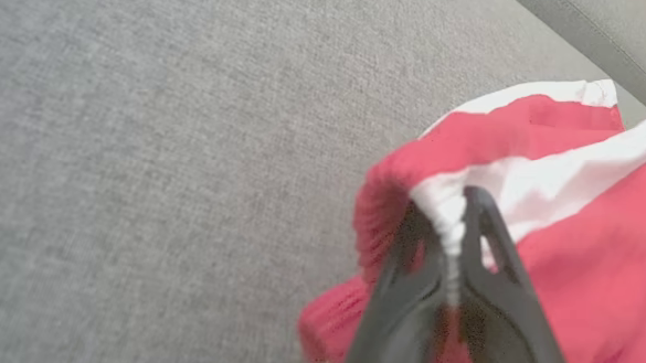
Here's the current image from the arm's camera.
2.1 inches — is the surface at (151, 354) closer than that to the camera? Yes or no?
No.

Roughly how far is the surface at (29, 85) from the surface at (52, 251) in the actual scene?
Roughly 1.6 inches.

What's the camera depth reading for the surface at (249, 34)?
Roughly 7.2 inches.

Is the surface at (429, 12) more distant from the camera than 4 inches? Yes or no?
Yes.

